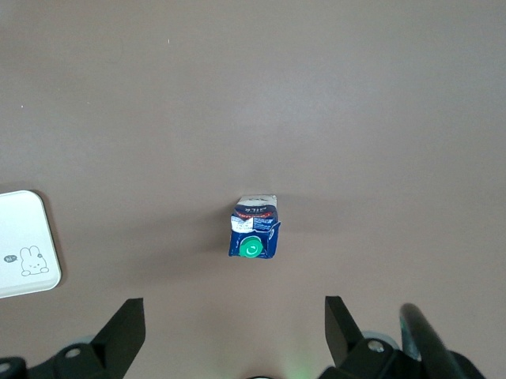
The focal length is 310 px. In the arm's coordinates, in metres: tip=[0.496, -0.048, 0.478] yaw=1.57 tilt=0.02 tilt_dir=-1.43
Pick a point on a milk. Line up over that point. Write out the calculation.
Milk: pixel (253, 227)
Going straight down, the gripper lands at: (251, 192)
Error right in the picture ≈ 0.006 m
Error up in the picture ≈ -0.028 m
Picture right, in the arm's axes = (cos(yaw), sin(yaw)) = (cos(1.57), sin(1.57)) = (0.001, 1.000)
Picture up, in the arm's axes = (-sin(yaw), cos(yaw)) = (-1.000, 0.001)
Move = error right × picture right + error up × picture up = 0.006 × (0.001, 1.000) + (-0.028) × (-1.000, 0.001) = (0.028, 0.006) m
Target = tip + move = (0.496, -0.048) + (0.028, 0.006) = (0.524, -0.042) m
Length of the move = √(0.028² + 0.006²) = 0.029 m
Lined up already (within 0.02 m)? 0.029 ≥ 0.02, so no
